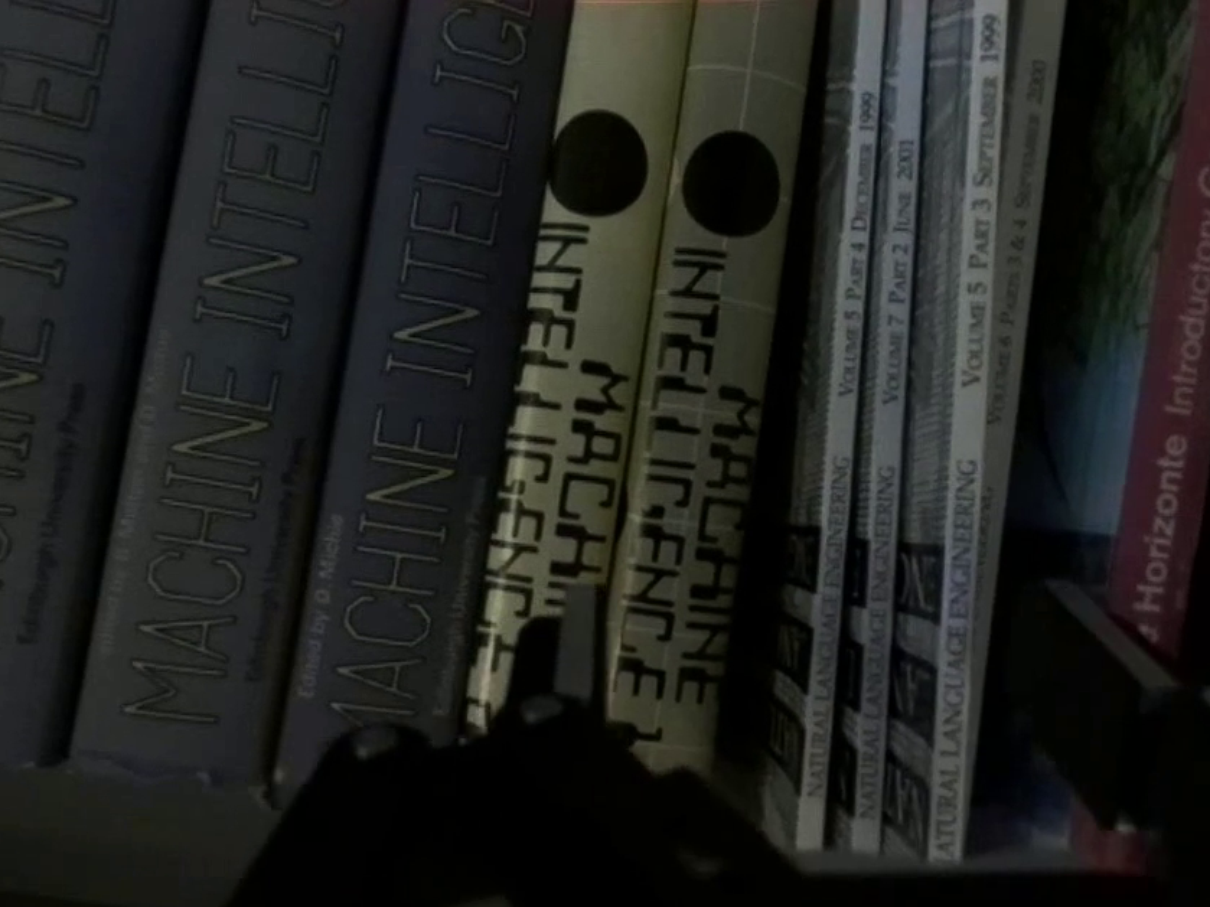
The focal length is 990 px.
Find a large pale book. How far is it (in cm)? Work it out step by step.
Location: (554, 394)
Opposite edges: (521, 355), (638, 373)
Span in the image = sqrt((638 - 521)^2 + (373 - 355)^2) = 118 px
Physical span: about 2.7 cm
Distance from the camera = focal length * physical span / span in the image = 990 * 2.7 / 118 = 22.7 cm
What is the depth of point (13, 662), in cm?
20.0
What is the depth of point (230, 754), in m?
0.213
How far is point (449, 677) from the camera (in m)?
0.222
